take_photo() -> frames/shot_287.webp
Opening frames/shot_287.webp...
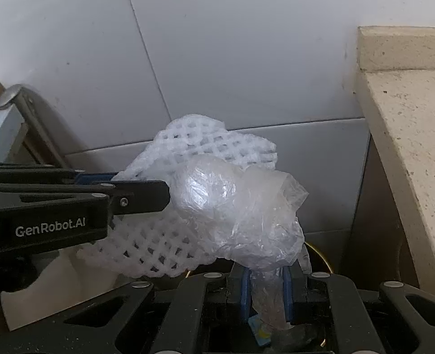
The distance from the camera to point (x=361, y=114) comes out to 0.351 m.
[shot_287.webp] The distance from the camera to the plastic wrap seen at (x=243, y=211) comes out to 0.123 m.
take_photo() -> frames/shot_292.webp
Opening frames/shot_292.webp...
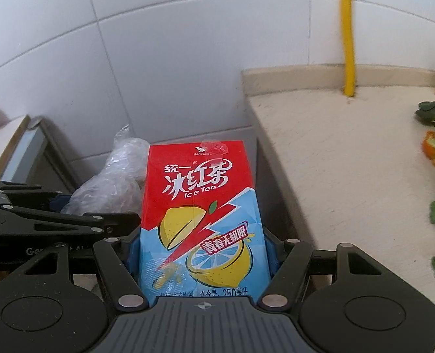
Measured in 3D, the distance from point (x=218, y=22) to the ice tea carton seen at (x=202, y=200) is 0.301 m.
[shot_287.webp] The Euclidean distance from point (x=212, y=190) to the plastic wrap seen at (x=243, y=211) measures 0.015 m.
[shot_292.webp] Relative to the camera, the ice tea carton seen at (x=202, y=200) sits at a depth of 0.126 m.
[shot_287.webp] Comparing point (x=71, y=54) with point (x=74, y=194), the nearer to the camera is point (x=74, y=194).
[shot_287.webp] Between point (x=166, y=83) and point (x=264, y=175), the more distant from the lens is point (x=166, y=83).
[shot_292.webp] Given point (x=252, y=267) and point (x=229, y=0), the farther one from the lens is point (x=229, y=0).
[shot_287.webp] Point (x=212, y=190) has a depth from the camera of 0.130 m.
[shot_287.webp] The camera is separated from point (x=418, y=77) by 0.269 m.
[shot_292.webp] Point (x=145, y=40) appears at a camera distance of 0.311 m.
